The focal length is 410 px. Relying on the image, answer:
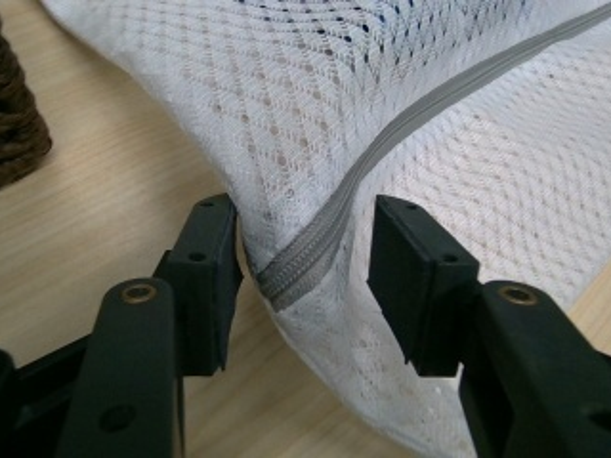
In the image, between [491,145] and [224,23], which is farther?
[491,145]

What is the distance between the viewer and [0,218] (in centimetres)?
11.0

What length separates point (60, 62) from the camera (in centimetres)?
13.5

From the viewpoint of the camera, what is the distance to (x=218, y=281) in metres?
0.077

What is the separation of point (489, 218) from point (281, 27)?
0.326 feet

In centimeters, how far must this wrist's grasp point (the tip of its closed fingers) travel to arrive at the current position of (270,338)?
3.0

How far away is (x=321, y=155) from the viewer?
95 mm

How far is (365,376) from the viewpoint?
0.317 ft

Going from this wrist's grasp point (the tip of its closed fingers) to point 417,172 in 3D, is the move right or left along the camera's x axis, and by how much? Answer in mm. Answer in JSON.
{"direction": "right", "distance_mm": 36}

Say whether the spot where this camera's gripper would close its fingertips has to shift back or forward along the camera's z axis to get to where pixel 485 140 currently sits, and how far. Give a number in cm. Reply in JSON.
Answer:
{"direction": "forward", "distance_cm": 5.6}

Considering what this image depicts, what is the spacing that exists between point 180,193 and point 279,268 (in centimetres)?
5.6

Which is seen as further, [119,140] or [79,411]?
[119,140]

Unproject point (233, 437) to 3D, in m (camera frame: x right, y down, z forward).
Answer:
(-0.019, 0.055, 0.108)

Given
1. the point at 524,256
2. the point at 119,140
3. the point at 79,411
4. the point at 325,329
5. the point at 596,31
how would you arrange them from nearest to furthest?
the point at 79,411 < the point at 325,329 < the point at 119,140 < the point at 524,256 < the point at 596,31

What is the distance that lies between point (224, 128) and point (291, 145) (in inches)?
0.63

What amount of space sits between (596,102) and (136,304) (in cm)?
22.6

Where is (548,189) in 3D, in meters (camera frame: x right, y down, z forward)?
(0.096, -0.016, 0.170)

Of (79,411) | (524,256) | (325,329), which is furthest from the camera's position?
(524,256)

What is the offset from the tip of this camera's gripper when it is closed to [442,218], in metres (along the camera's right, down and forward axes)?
(0.043, -0.010, 0.030)

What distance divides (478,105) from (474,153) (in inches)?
0.98

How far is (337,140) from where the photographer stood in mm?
98

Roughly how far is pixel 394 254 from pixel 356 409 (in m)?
0.036

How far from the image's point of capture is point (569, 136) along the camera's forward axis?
0.185m

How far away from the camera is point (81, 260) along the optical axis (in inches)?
4.43

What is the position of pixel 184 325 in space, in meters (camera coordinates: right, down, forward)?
(-0.022, 0.018, 0.074)

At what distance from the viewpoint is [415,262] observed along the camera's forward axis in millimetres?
80

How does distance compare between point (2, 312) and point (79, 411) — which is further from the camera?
point (2, 312)
